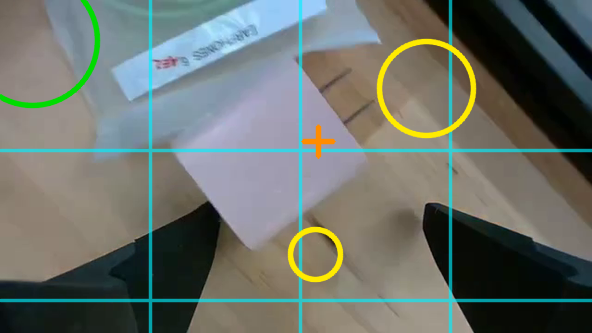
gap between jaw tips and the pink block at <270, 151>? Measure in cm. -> Distance from the fingertips to the pink block at <270, 151>: 3.9 cm.
